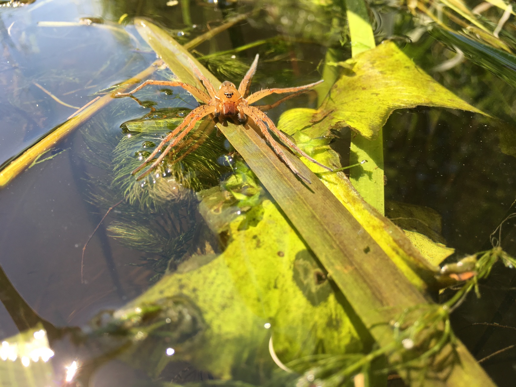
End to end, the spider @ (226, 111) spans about 64 millimeters.
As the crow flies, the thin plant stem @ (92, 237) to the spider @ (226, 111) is 53 millimeters.
